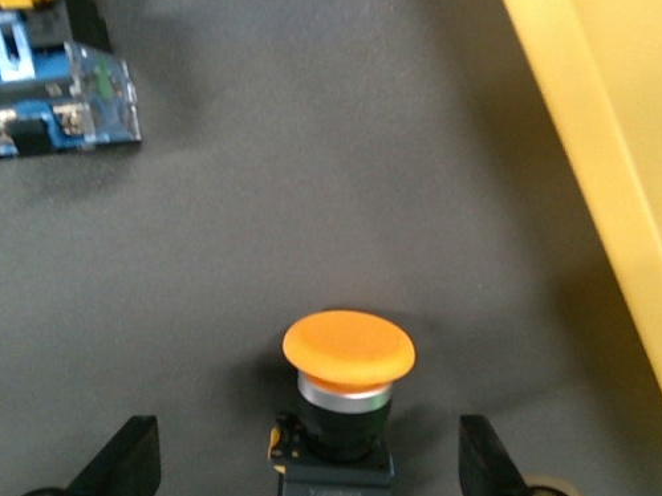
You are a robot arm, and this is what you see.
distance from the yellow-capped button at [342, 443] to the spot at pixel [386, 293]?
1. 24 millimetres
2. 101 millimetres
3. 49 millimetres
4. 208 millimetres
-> 3.
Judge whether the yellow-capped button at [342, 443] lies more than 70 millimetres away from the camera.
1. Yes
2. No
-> 1.
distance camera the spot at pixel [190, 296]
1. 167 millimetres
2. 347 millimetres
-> 1.
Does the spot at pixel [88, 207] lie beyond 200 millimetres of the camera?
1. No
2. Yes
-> 1.
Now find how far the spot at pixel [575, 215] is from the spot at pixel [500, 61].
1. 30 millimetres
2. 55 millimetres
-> 2.
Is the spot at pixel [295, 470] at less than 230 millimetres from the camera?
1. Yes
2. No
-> 1.
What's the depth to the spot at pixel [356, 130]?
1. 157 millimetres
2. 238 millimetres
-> 1.
